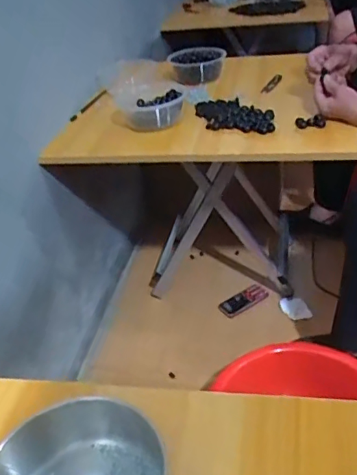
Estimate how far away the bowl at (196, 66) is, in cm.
121.3
